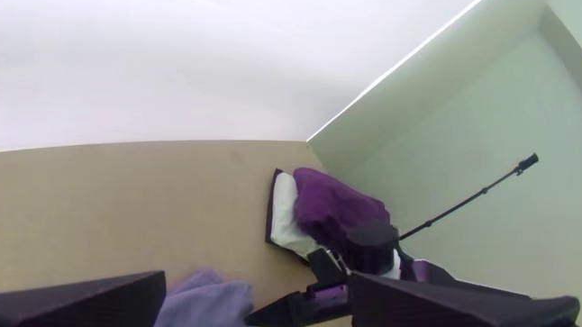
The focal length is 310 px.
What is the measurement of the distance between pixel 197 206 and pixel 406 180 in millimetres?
1800

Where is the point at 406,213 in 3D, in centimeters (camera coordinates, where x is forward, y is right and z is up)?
(204.3, 81.2, -32.4)

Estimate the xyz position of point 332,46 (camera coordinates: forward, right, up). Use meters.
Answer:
(0.777, 0.115, 0.310)

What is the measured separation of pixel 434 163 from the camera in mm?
1919

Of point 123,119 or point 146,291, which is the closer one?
point 146,291

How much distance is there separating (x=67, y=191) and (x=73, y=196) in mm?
12

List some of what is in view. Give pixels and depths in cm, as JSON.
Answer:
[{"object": "white folded cloth", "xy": [286, 213], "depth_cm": 57.7}]

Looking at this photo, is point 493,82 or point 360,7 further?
point 493,82

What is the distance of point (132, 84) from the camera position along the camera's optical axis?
522 millimetres

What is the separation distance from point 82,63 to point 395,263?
0.562 metres

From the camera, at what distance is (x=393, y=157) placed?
207.0 centimetres

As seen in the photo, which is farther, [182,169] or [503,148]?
[503,148]

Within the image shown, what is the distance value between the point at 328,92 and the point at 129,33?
68.4cm

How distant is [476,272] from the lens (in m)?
1.770

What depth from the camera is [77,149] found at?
0.400 m

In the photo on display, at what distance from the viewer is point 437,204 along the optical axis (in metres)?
1.920

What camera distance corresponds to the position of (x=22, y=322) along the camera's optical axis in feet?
0.107

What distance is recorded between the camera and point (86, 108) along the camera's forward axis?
19.37 inches
